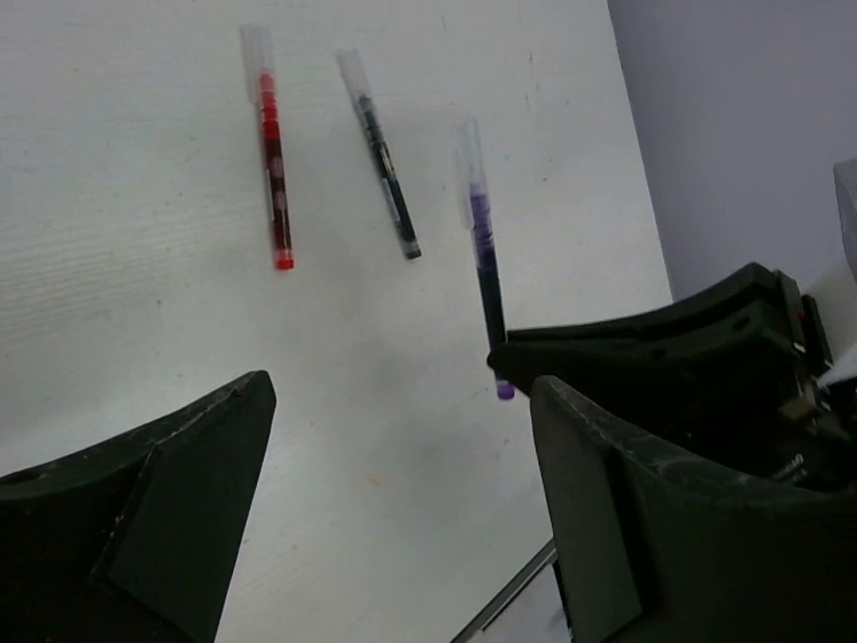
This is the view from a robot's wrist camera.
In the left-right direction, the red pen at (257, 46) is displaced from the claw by 0.09 m left.
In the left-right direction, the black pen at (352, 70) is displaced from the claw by 0.04 m left.
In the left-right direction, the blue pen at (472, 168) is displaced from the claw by 0.05 m right.
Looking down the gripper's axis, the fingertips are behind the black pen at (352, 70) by 0.27 m.
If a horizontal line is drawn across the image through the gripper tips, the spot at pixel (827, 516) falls below it.
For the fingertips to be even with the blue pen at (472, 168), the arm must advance 0.28 m.
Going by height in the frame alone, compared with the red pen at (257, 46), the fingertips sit lower.
